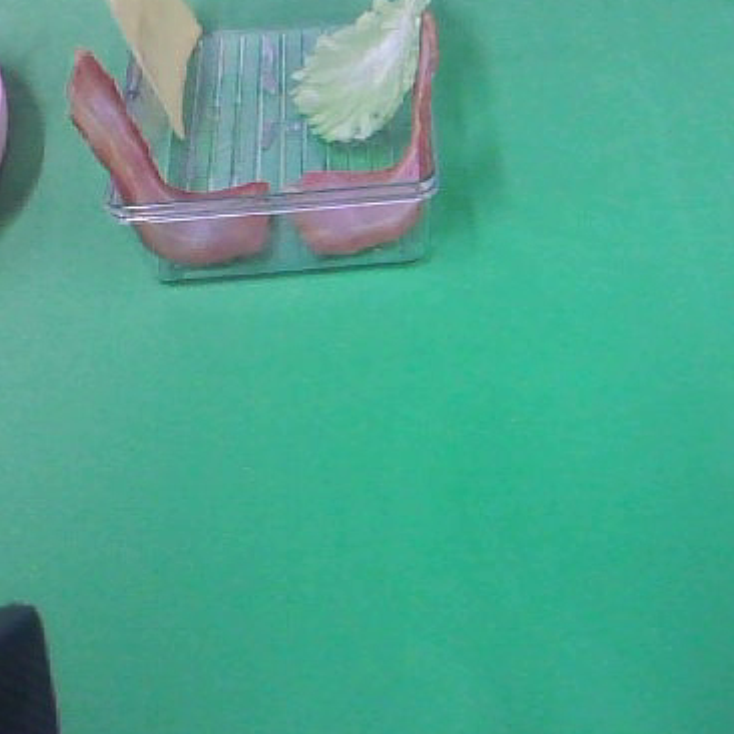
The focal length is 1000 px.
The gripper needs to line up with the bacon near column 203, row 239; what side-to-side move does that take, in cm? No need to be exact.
Looks like 8 centimetres left.
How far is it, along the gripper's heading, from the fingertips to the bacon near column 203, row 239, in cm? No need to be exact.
About 31 centimetres along the axis.
